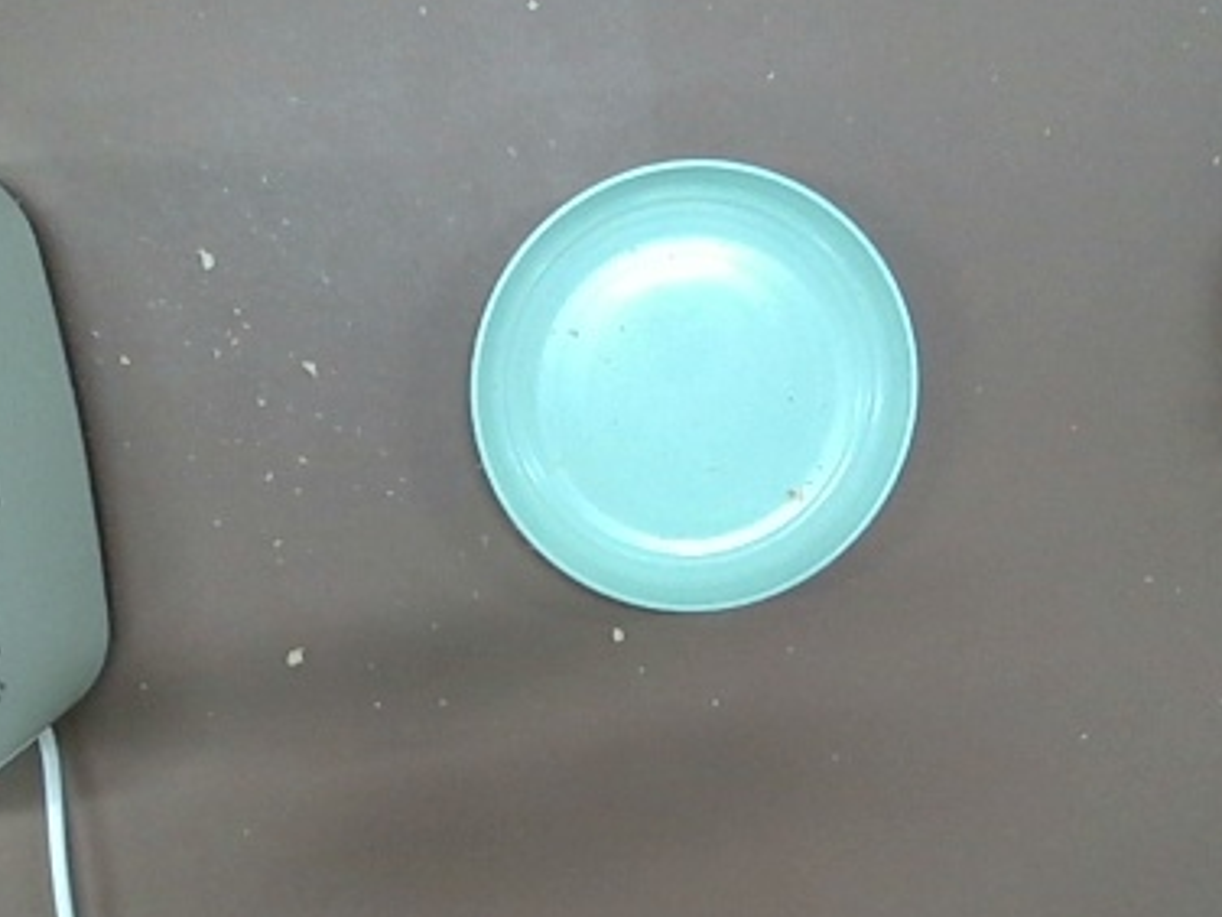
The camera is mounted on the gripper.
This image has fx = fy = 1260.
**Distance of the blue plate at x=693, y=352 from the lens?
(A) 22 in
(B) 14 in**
(A)

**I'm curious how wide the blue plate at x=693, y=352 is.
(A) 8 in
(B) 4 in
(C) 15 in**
(A)

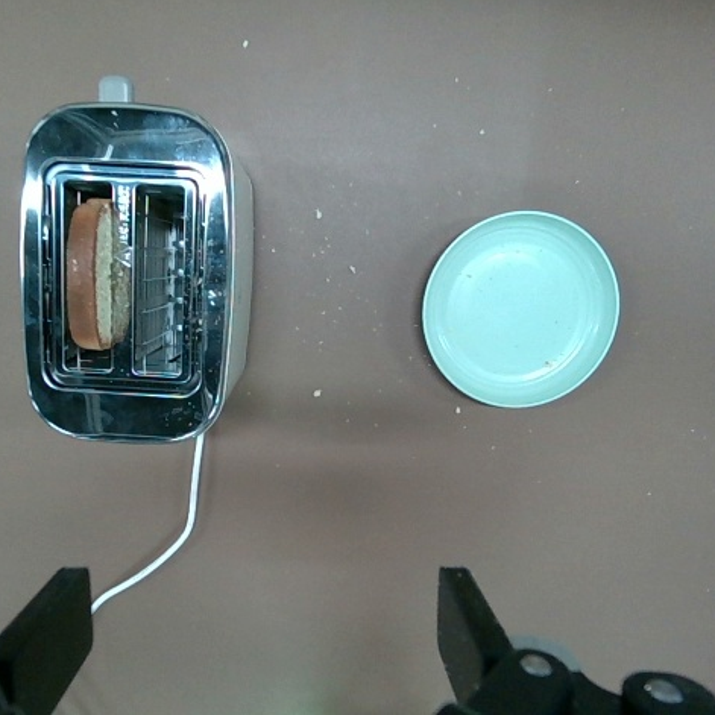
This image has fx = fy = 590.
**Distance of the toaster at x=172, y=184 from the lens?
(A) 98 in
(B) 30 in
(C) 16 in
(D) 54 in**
(C)

